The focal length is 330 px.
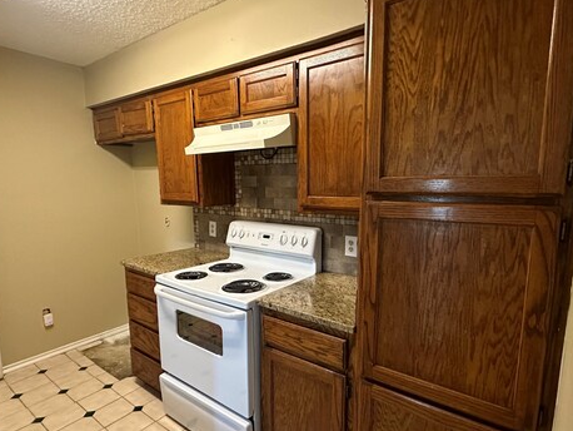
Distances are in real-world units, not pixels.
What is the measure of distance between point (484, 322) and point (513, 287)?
136mm

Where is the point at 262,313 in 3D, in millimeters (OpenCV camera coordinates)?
(-109, 469, 1517)

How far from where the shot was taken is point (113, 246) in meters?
3.20

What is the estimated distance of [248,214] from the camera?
2371 mm

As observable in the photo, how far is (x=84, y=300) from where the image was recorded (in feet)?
10.0

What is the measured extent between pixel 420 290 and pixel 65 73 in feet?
10.7

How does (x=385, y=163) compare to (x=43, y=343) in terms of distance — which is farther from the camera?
(x=43, y=343)

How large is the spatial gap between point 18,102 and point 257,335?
8.66 ft

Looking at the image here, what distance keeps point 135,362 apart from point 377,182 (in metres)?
2.28

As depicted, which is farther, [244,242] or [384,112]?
[244,242]

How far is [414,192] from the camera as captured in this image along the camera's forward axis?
1023 millimetres

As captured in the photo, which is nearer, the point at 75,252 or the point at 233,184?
the point at 233,184

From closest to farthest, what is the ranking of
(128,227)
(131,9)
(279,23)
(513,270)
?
1. (513,270)
2. (279,23)
3. (131,9)
4. (128,227)

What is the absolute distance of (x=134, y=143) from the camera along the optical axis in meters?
3.23

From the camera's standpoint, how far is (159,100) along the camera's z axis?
2370 mm

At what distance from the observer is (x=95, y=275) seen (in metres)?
3.12

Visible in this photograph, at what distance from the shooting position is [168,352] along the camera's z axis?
1951 millimetres

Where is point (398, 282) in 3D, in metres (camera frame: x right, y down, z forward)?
(0.38, 0.23, 1.07)

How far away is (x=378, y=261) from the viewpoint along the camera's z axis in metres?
1.11

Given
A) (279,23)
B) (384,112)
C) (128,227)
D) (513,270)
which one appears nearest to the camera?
(513,270)

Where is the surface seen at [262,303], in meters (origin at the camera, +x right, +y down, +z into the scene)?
(-0.11, 0.41, 1.49)

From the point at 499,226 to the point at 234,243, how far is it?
172cm

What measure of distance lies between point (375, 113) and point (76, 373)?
295 cm
